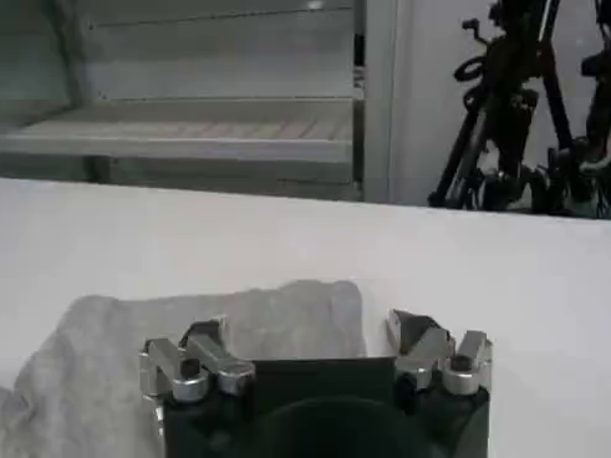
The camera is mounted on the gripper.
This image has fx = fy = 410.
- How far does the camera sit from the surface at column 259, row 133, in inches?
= 33.1
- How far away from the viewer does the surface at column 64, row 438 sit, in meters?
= 0.172
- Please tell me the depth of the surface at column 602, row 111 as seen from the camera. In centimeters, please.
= 70.5
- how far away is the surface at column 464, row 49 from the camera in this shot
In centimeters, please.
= 99.5
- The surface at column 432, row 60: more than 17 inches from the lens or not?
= Yes
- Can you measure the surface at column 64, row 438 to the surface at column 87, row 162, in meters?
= 1.323
